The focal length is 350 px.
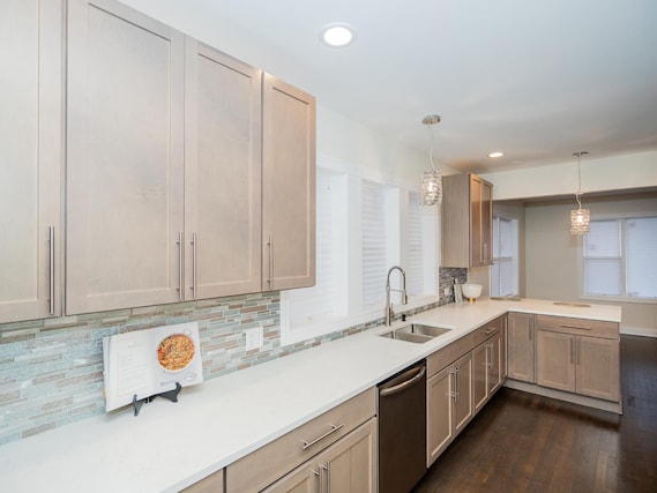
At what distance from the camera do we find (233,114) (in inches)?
58.0

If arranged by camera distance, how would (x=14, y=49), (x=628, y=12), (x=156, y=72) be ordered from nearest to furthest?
(x=14, y=49) < (x=156, y=72) < (x=628, y=12)

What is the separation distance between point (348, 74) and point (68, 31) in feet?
4.58

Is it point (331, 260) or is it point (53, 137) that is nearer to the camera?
point (53, 137)

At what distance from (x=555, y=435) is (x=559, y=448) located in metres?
0.20

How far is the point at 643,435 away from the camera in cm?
284

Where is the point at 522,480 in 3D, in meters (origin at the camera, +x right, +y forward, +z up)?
(1.30, 2.32, -1.57)

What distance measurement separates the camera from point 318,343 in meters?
2.35

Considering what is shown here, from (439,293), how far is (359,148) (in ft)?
6.54

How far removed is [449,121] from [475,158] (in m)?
1.27

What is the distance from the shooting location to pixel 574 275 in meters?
6.32

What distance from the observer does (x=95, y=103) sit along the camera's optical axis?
3.55 ft

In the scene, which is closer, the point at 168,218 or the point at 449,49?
the point at 168,218

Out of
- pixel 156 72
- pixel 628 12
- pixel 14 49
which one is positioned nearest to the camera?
pixel 14 49

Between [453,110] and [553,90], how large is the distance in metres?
0.63

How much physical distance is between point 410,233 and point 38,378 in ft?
10.2

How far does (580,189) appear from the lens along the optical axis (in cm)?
394

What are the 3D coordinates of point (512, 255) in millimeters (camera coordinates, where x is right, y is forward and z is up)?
(3326, 6256, -165)

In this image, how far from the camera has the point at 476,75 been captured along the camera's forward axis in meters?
2.07

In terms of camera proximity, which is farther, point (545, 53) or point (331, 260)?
point (331, 260)

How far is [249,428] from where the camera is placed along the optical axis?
1.27 metres

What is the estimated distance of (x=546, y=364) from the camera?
11.6 ft

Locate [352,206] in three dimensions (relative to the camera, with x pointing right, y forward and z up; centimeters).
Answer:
(19, 267, 31)
